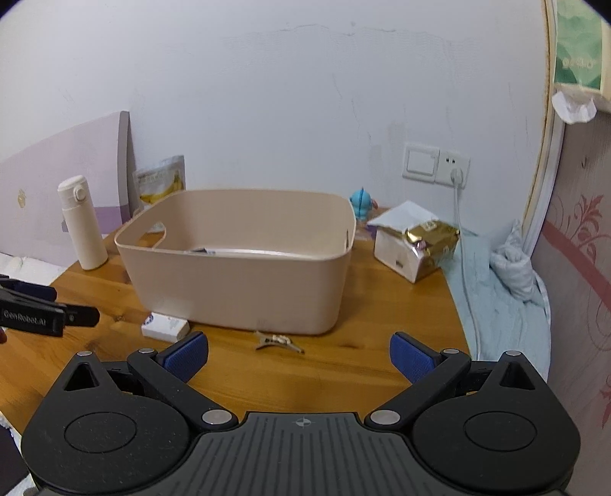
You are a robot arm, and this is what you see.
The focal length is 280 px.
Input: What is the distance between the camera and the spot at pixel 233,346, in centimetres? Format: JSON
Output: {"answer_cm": 32.2}
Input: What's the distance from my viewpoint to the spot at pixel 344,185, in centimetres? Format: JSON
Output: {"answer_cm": 69.2}
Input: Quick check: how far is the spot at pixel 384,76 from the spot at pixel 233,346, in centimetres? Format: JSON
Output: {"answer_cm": 63.0}
